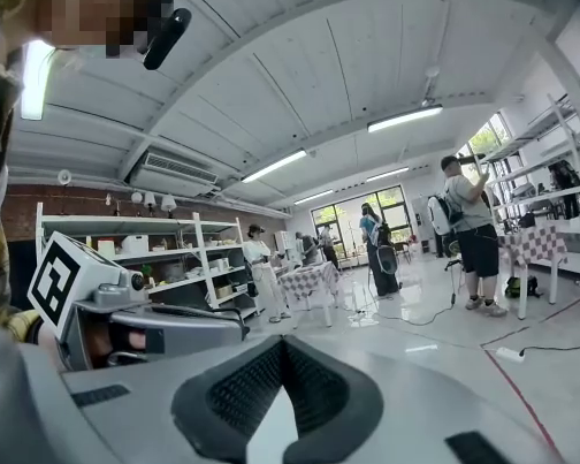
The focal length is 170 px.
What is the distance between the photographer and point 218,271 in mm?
2636

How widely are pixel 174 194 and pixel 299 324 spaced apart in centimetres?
301.6

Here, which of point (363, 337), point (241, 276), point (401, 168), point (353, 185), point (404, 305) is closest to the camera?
point (363, 337)

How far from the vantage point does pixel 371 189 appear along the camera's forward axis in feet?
17.02

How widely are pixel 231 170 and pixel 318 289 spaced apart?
2.46m

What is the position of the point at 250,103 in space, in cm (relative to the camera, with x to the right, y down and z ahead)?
(-46.1, -155.3, 183.1)

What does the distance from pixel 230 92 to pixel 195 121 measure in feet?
1.93

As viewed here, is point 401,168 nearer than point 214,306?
No

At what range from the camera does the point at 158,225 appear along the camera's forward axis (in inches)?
76.89

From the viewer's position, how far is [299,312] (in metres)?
2.84

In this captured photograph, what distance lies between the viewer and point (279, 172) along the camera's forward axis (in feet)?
12.28

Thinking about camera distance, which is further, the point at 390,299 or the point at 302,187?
the point at 302,187

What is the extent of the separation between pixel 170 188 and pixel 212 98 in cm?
160.8

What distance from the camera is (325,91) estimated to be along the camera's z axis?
6.138ft

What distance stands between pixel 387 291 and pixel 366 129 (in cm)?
266.5

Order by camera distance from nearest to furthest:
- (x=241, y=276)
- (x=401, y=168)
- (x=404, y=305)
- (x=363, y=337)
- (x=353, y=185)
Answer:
1. (x=363, y=337)
2. (x=404, y=305)
3. (x=241, y=276)
4. (x=401, y=168)
5. (x=353, y=185)

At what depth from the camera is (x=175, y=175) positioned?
226.6cm

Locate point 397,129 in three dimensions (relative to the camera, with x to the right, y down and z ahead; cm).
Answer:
(204.7, -199.9, 283.5)

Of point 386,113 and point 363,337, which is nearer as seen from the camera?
point 363,337

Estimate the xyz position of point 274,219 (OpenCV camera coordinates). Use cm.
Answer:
(-53.4, -43.7, 596.8)

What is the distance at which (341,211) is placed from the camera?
213.45 inches

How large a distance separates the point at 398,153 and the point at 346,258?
332.3 cm

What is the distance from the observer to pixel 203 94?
1.52 metres
